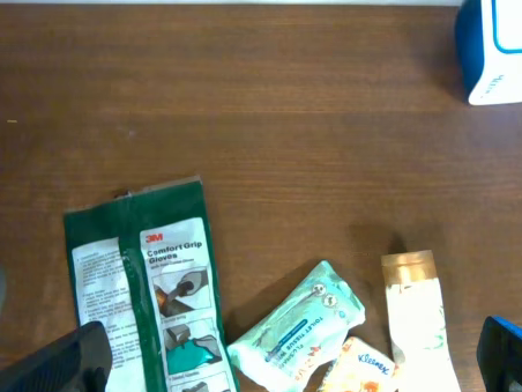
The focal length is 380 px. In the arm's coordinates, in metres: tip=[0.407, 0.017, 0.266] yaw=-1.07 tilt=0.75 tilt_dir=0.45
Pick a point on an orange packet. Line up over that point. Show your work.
Orange packet: pixel (360, 381)
Where the gripper would land: (282, 326)
Offset right in the picture ≈ 0.069 m
Offset up in the picture ≈ -0.045 m
Picture right, in the arm's axes = (cos(yaw), sin(yaw)) = (cos(-1.07), sin(-1.07)) = (0.480, -0.877)
Picture up, in the arm's axes = (-sin(yaw), cos(yaw)) = (0.877, 0.480)
Move = offset right × picture right + offset up × picture up = 0.069 × (0.480, -0.877) + (-0.045) × (0.877, 0.480) = (-0.006, -0.082) m
Target = tip + move = (0.407, 0.017) + (-0.006, -0.082) = (0.401, -0.065) m
Distance to move = √((-0.006)² + (-0.082)²) = 0.082 m
Lined up before moving (within 0.02 m)? 0.082 ≥ 0.02, so no
